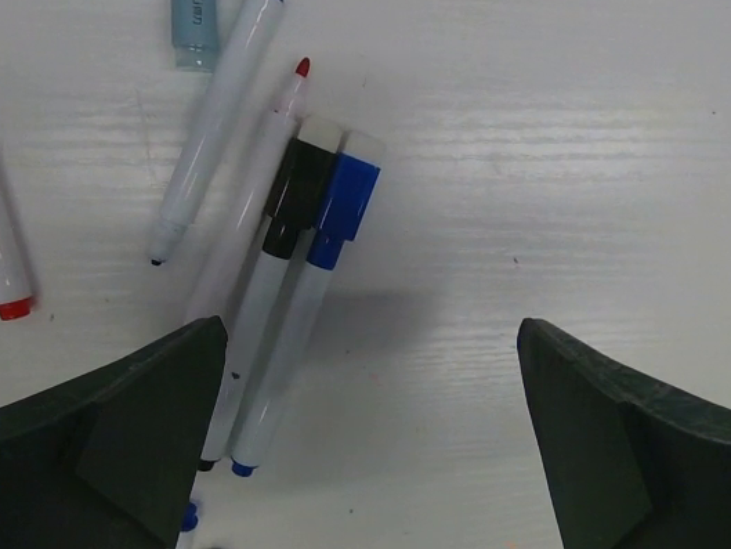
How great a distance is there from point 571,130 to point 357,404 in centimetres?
11.3

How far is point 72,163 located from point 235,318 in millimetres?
61

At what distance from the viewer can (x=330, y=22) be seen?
5.96 inches

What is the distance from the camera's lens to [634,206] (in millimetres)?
180

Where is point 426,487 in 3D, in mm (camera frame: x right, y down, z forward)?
(22, 75, 190)

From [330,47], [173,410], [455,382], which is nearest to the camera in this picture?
[173,410]

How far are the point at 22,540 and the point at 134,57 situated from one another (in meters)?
0.119

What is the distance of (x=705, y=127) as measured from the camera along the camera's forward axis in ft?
0.584

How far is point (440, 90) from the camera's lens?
6.32 inches

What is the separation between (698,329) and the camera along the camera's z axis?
195 mm

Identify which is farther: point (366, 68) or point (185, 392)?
point (366, 68)

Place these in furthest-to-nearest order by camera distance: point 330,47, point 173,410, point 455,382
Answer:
1. point 455,382
2. point 330,47
3. point 173,410

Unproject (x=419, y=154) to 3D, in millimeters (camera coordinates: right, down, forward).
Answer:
(17, -37, 164)

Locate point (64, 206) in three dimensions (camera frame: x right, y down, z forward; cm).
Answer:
(-8.2, -1.8, 15.0)

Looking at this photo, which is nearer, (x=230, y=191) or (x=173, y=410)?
(x=173, y=410)

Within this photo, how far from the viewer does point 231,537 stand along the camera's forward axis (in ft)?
0.594

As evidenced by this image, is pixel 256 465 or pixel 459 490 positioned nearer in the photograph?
pixel 256 465

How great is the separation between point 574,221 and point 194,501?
0.505 feet

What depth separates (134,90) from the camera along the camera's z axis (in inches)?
5.78

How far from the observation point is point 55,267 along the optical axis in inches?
6.03

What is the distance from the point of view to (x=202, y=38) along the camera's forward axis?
14.1 centimetres

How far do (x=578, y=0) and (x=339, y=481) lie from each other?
0.173 meters

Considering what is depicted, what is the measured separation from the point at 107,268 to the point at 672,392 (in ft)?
0.470
